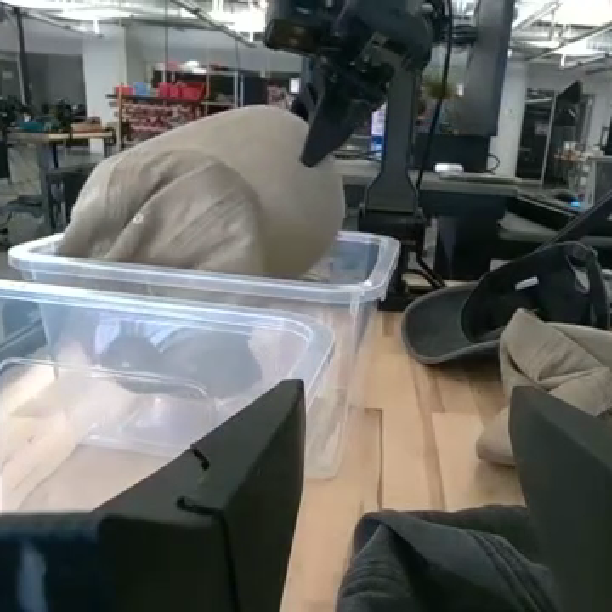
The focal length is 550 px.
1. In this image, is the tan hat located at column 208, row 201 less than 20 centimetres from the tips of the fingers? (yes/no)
no
